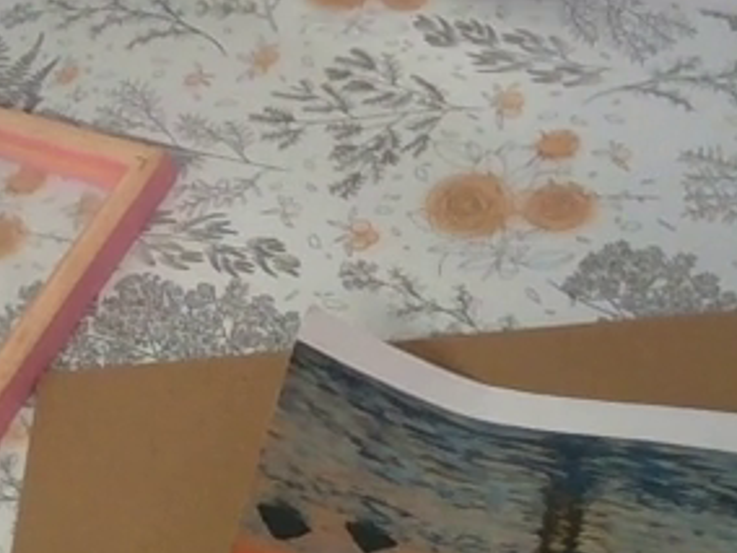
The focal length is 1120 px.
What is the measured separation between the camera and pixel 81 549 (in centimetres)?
44.7

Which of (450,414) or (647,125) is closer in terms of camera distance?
(450,414)

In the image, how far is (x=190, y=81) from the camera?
60.9cm

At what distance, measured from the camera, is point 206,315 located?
1.689ft

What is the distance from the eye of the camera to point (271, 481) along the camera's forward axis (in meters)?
0.410

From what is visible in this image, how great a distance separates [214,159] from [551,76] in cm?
17.7

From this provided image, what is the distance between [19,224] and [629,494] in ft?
1.061

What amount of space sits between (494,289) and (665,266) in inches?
2.91

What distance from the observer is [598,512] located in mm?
431

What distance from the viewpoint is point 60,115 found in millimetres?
607

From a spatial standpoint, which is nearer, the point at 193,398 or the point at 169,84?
the point at 193,398

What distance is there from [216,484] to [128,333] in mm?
95

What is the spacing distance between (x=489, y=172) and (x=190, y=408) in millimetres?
184

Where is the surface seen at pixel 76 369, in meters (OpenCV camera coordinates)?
(-0.134, 0.043, 0.500)

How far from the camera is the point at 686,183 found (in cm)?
52.8

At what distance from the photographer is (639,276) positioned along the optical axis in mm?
500

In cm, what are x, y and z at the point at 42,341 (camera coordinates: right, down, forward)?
(-14.9, 3.0, 49.7)

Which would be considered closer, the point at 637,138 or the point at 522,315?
the point at 522,315

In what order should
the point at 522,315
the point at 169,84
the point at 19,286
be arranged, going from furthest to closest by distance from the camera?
1. the point at 169,84
2. the point at 19,286
3. the point at 522,315

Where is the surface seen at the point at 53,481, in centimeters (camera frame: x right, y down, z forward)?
(-13.5, 8.8, 46.7)

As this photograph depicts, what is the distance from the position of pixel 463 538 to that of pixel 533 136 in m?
0.213

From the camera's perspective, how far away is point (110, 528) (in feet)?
1.478

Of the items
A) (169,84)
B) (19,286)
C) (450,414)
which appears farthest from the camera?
(169,84)
